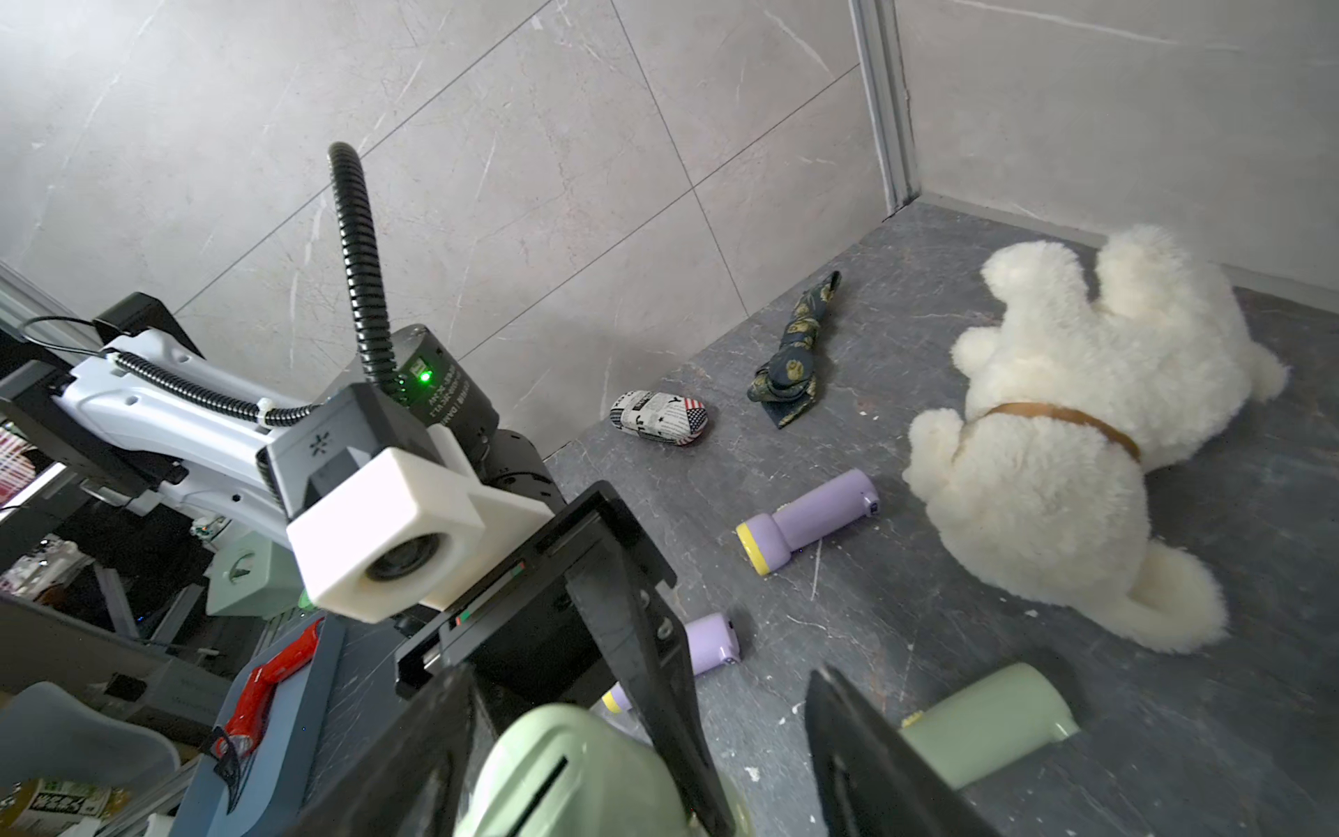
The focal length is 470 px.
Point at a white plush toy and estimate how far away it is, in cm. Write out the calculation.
Position in the image: (1109, 385)
Edges: (1040, 600), (1180, 249)
Size in the image = sqrt((1180 - 1040)^2 + (600 - 249)^2) = 378 px
Actual size ≈ 22.3 cm
Distance from the camera = focal length * actual size / size in the image = 470 * 22.3 / 378 = 27.7 cm
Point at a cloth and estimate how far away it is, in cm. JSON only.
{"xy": [783, 388], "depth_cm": 53.3}
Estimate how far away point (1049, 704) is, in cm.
26.0
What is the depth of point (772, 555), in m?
0.404
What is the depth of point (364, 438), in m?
0.111
